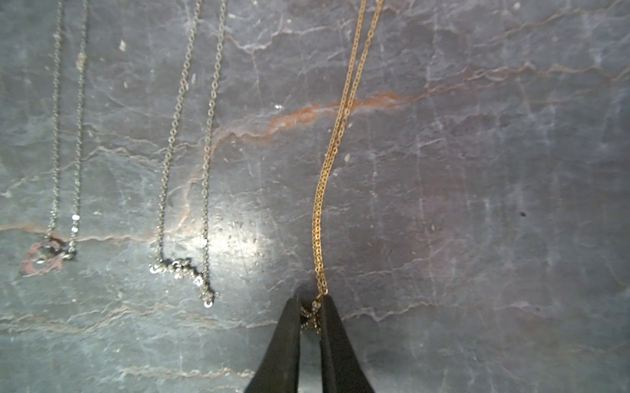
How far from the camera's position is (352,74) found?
90mm

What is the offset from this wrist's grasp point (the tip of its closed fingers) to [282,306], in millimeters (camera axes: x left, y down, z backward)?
(13, -1, -6)

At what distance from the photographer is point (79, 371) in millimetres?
109

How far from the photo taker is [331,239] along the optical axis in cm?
9.7

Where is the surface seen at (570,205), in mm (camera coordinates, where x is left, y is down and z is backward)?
(-110, 6, -92)

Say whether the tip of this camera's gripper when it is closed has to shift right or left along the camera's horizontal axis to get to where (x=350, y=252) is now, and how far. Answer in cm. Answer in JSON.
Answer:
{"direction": "right", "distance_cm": 1.7}

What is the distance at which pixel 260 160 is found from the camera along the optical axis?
95mm

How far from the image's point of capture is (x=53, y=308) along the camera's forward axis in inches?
4.17

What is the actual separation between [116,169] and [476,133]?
0.511ft

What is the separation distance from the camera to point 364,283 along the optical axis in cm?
9.9

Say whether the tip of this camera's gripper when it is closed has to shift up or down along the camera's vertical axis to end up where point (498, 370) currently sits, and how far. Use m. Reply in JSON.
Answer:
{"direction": "down", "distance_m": 0.027}

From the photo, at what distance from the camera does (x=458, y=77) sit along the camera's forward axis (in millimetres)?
89

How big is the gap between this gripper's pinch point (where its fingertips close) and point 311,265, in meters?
0.02

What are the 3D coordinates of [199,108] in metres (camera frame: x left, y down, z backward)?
(0.047, -0.032, -0.094)

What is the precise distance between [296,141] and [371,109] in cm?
3.4

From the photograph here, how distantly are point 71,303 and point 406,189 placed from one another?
0.16 metres

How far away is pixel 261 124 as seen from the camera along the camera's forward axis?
0.307 feet

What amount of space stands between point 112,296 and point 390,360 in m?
0.13

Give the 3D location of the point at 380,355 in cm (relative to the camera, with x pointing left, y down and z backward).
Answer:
(-3.3, 7.2, -10.2)

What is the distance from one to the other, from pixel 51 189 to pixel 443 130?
0.572ft

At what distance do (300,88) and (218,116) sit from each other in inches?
1.43

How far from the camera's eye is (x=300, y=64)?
0.297 feet
